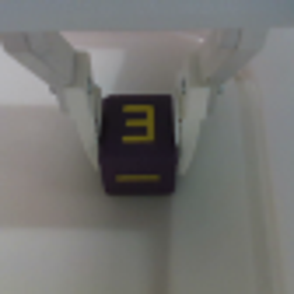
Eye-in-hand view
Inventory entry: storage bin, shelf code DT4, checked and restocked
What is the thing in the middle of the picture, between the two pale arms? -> It is a dark purple block with yellow markings on it.
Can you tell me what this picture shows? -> A pale two-fingered gripper is positioned around a dark purple block with yellow markings, over a whitish surface.
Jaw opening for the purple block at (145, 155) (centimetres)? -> 3.4 cm
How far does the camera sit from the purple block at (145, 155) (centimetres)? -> 16.7 cm
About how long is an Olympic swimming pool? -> 50 metres
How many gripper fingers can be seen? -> Two
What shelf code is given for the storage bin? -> The shelf code is DT4.
